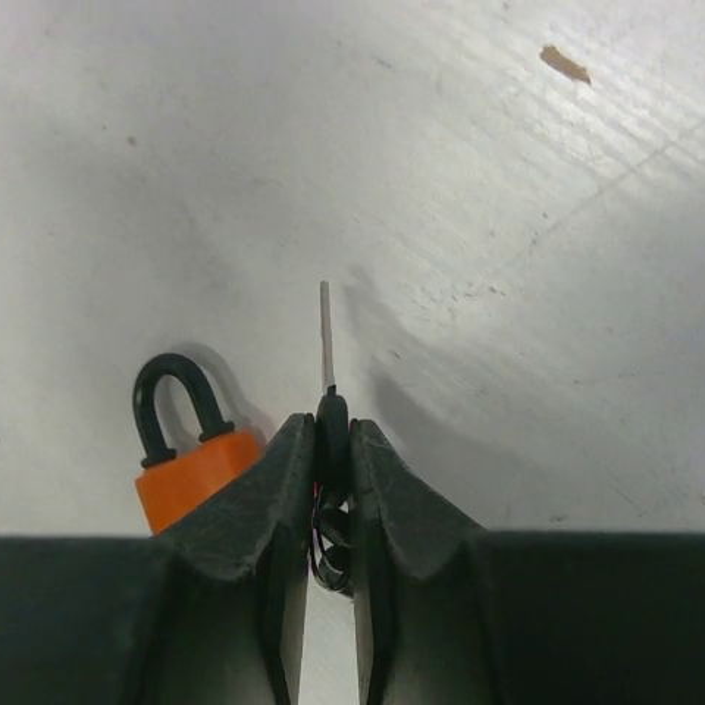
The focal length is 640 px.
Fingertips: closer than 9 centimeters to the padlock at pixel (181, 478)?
yes
